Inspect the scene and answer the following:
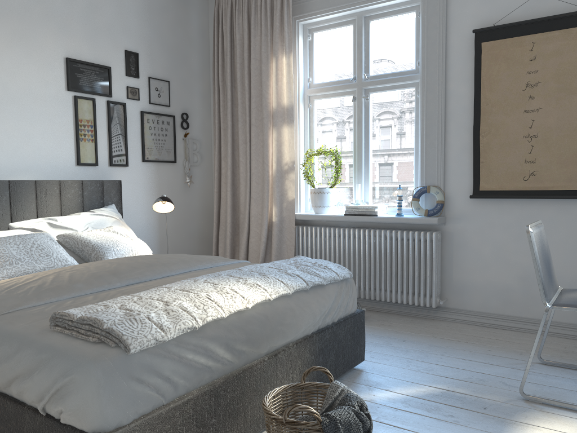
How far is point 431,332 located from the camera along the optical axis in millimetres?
3343

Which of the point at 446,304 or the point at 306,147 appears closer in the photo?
the point at 446,304

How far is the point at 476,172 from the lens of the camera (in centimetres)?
344

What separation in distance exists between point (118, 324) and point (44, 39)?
8.98 feet

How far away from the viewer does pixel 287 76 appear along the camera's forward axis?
3999 mm

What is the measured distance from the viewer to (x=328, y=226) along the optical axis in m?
4.03

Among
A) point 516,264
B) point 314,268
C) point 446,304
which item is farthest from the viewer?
point 446,304

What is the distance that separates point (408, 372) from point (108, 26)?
329 cm

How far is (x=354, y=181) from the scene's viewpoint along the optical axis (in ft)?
13.5

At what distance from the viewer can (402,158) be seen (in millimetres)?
3889

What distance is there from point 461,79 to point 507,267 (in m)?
1.33

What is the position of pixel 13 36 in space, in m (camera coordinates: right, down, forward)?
(-1.79, -1.23, 3.26)

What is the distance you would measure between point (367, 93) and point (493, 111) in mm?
1023

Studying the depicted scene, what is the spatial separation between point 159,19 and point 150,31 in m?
0.16

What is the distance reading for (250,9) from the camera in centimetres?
422

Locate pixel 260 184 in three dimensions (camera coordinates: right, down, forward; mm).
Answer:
(-236, -347, 4229)

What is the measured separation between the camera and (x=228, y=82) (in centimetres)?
430

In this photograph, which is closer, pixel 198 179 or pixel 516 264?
pixel 516 264

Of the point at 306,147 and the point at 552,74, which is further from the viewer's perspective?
the point at 306,147

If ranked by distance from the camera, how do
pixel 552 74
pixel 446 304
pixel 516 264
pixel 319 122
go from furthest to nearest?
pixel 319 122
pixel 446 304
pixel 516 264
pixel 552 74

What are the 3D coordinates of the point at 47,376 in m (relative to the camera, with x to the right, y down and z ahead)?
(-0.71, 0.44, 1.46)

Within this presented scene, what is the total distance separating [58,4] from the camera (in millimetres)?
3503

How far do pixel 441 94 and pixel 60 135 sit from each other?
2718 mm
